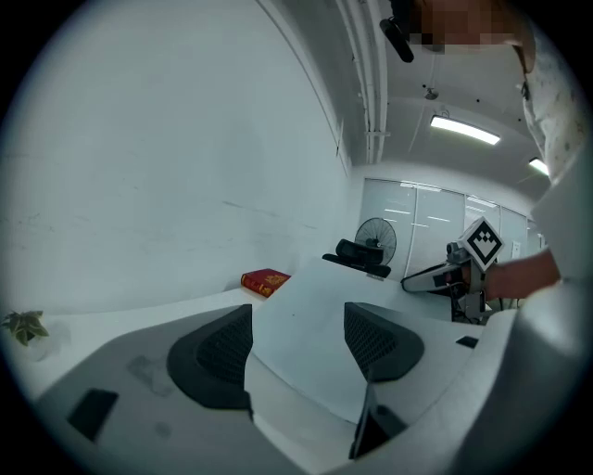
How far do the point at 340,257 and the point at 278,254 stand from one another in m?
0.457

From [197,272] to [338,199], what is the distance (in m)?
1.867

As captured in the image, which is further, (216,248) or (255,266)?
(255,266)

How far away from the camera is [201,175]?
353mm

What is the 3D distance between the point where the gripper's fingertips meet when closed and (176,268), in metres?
0.423

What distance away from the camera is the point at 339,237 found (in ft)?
7.847

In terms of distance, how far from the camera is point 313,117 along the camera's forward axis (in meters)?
0.882

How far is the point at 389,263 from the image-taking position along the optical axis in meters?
2.265

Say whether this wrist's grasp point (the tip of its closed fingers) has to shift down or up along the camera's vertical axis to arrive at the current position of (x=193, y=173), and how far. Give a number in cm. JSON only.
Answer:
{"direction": "up", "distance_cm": 23.4}

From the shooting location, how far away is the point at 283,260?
87.5cm

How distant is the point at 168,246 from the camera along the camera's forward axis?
29.9 cm

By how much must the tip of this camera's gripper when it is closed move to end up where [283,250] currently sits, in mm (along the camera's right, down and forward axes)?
(-101, 31, 732)

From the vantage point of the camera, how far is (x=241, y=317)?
2.84 inches

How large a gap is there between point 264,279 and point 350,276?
1.178ft

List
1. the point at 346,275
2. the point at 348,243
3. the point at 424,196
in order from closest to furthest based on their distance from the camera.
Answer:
the point at 346,275 → the point at 348,243 → the point at 424,196

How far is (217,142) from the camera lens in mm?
366

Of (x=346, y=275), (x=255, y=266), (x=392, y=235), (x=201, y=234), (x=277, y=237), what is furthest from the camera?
(x=392, y=235)

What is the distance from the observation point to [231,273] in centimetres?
51.4

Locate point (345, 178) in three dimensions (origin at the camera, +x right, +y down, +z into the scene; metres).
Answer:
(0.752, -0.927, 2.090)

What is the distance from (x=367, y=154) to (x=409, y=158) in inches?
36.59

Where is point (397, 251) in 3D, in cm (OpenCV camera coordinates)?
(180.6, 28.6, 221.3)

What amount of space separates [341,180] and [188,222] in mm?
1971

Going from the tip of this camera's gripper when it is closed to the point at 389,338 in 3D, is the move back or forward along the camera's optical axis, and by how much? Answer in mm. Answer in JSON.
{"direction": "back", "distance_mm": 63}

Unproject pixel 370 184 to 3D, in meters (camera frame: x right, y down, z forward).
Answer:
(1.408, -1.022, 2.472)

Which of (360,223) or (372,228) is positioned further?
(360,223)

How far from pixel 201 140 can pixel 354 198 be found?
2.645 m

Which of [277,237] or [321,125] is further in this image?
[321,125]
